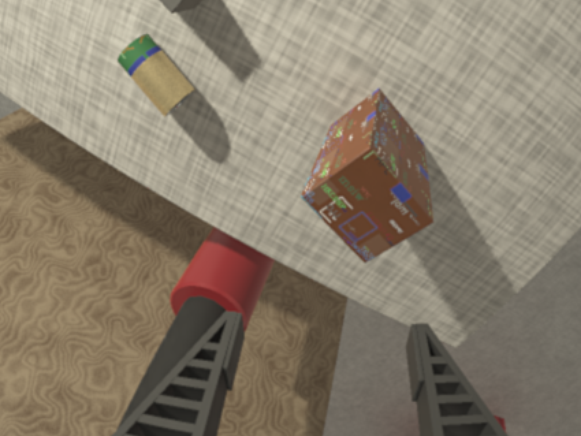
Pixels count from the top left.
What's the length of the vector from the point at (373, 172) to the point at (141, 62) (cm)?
About 20.2cm
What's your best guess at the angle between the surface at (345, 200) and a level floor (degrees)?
About 0 deg
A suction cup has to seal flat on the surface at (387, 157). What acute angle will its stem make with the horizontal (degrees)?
About 1 deg
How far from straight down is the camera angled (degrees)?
About 35 deg
